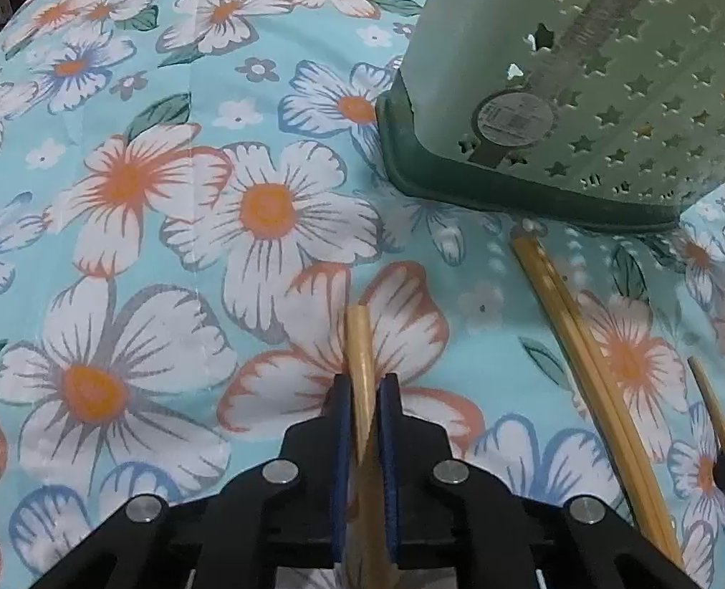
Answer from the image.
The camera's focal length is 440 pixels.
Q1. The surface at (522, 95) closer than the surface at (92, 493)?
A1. no

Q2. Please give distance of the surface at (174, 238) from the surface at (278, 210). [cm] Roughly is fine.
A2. about 3 cm

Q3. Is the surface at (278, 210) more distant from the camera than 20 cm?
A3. no

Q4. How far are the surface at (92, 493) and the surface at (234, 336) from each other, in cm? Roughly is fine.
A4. about 6 cm

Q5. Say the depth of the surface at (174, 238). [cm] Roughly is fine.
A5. about 12 cm

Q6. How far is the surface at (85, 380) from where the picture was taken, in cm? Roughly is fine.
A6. about 10 cm

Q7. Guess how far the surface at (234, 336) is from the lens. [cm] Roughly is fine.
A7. about 11 cm

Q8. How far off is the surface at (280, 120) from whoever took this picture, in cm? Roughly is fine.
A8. about 16 cm

